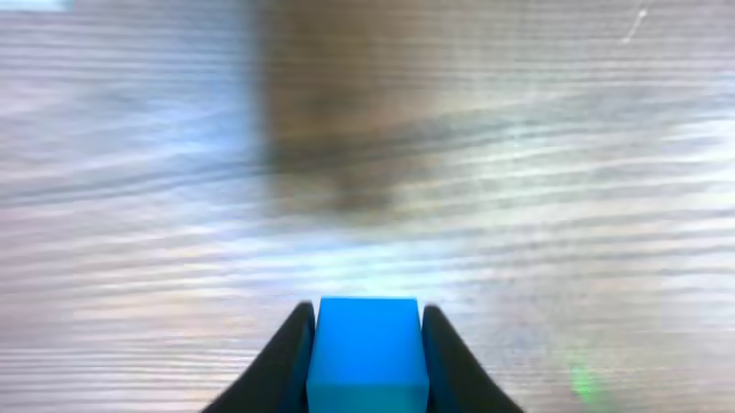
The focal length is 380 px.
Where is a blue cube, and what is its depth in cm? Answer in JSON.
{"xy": [369, 378], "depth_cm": 7.8}
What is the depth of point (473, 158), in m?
0.141
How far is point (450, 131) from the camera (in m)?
0.136
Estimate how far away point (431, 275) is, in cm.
16.7
